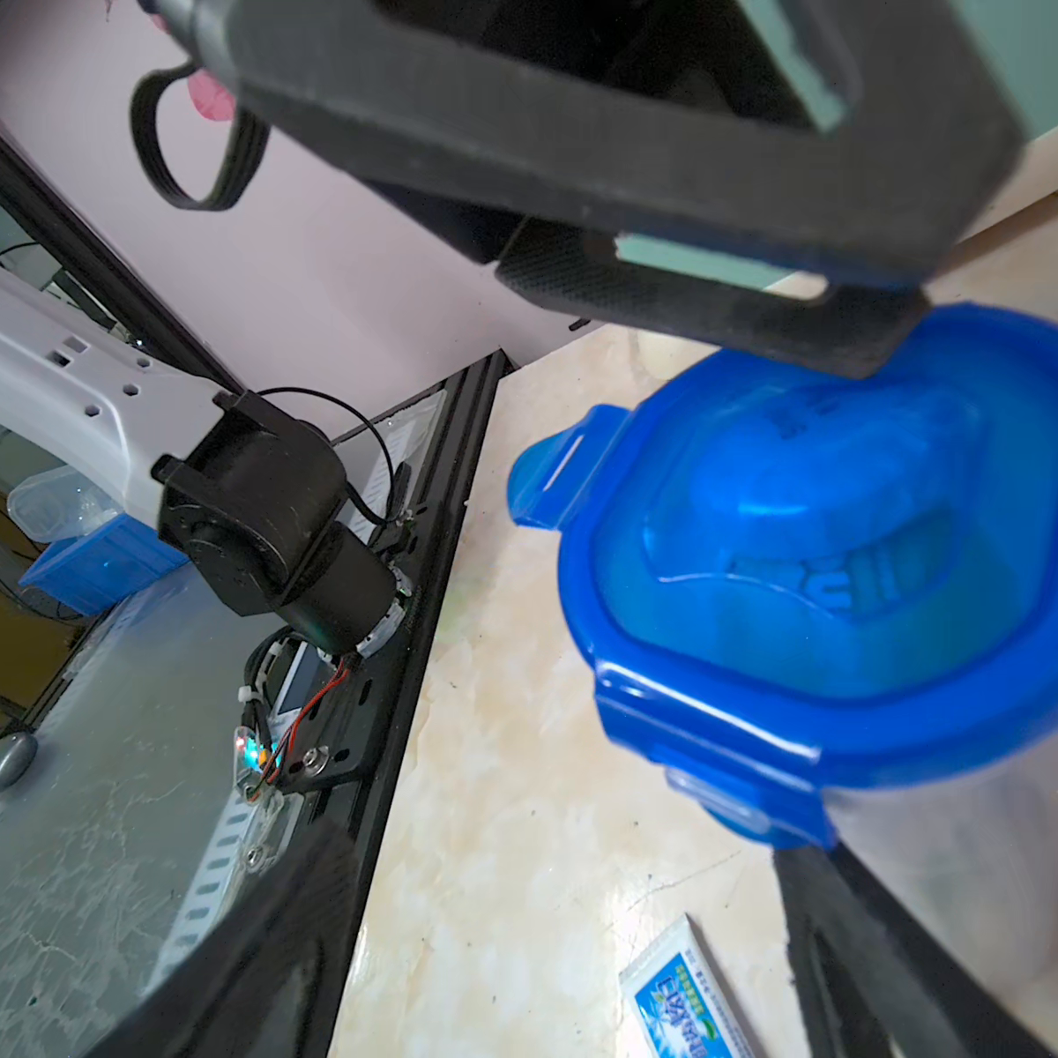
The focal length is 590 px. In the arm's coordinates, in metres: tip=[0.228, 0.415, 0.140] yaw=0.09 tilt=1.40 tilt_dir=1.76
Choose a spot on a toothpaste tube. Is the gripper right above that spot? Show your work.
Toothpaste tube: at (668, 982)
Spot straight below the gripper: (773, 1052)
Offset right in the image ≈ -0.027 m
Offset up in the image ≈ 0.016 m
Image right, in the arm's axes = (cos(yaw), sin(yaw)) = (cos(0.09), sin(0.09)) = (0.996, 0.090)
Image up, in the arm's axes = (-sin(yaw), cos(yaw)) = (-0.090, 0.996)
Move = offset right * image right + offset up * image up = -0.027 * (0.996, 0.090) + 0.016 * (-0.090, 0.996) = (-0.028, 0.014) m
New position = tip + move = (0.228, 0.415) + (-0.028, 0.014) = (0.200, 0.429) m
Distance to move = sqrt((-0.028)^2 + 0.014^2) = 0.031 m
Lined up (within 0.02 m)? 0.031 >= 0.02, so no
